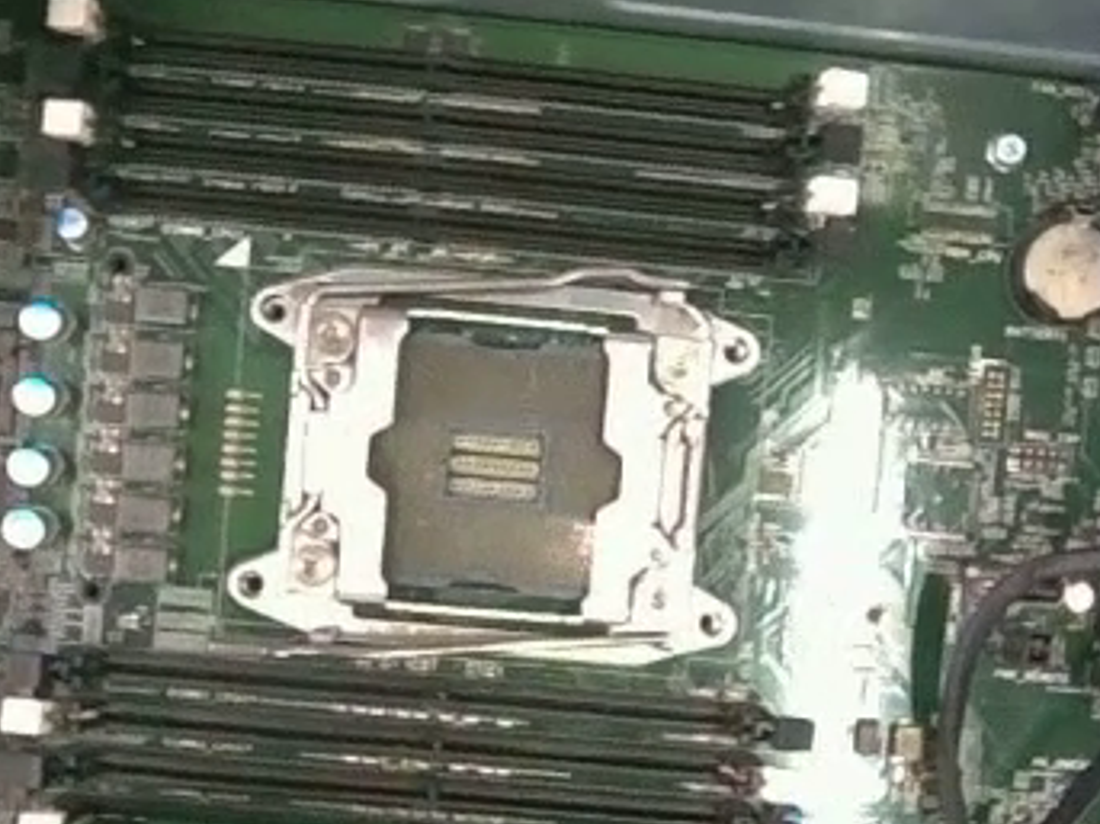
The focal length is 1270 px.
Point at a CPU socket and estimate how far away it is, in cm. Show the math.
Position in the image: (492, 456)
Edges: (285, 452), (702, 469)
Size in pixels = √((702 - 285)² + (469 - 452)²) = 417 px
Real size ≈ 8.4 cm
Distance = focal length × real size / size in pixels = 1270 × 8.4 / 417 = 25.6 cm
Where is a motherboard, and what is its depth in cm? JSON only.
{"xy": [386, 466], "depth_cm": 25.4}
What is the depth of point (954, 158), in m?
0.258
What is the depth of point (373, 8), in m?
0.254
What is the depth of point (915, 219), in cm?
25.8
